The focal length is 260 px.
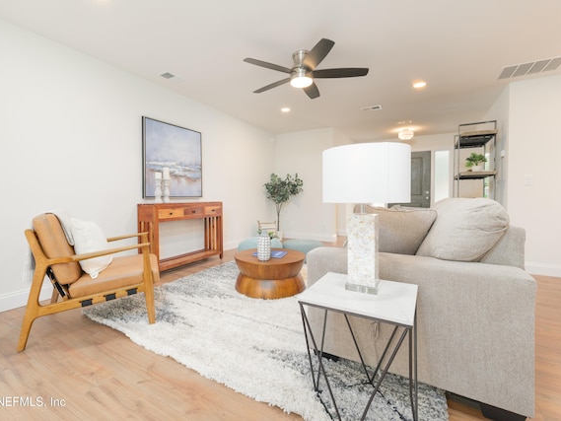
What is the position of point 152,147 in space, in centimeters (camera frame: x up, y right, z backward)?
(83, -170, -335)

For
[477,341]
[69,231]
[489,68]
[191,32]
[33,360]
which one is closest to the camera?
[477,341]

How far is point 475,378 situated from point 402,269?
50cm

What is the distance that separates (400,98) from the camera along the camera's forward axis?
3991mm

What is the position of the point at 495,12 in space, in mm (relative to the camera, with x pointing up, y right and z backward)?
(1606, 1737, -2151)

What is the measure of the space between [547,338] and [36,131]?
4450mm

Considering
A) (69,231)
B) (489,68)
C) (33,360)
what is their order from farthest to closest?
1. (489,68)
2. (69,231)
3. (33,360)

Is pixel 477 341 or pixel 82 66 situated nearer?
pixel 477 341

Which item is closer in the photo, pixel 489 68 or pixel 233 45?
pixel 233 45

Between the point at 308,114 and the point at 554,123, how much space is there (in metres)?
3.31

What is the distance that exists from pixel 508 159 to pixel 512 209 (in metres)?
0.68

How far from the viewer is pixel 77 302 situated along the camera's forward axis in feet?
5.40

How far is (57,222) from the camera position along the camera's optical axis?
173 cm

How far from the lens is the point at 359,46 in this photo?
2613 millimetres

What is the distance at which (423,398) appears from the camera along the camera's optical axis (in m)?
1.23

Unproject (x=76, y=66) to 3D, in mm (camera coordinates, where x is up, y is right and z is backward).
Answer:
(1499, -2130, -2614)

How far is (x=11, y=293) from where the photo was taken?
7.23 ft

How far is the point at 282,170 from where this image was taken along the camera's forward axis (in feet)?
20.3

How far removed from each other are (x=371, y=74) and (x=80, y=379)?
12.6 feet

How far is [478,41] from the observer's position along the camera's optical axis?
8.40ft

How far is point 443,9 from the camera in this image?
2.11 m

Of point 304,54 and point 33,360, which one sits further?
point 304,54

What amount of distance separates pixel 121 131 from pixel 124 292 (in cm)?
211
